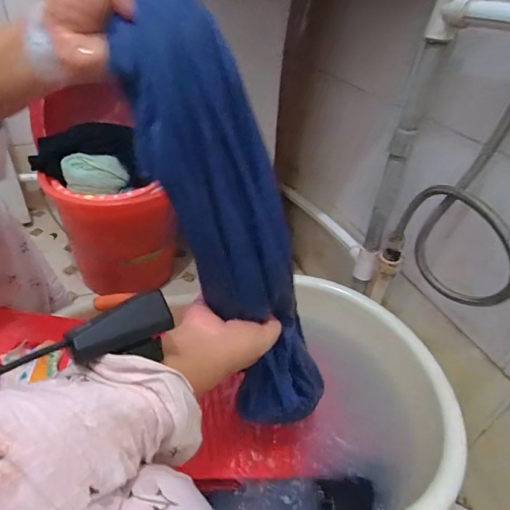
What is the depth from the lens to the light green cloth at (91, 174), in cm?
71.8
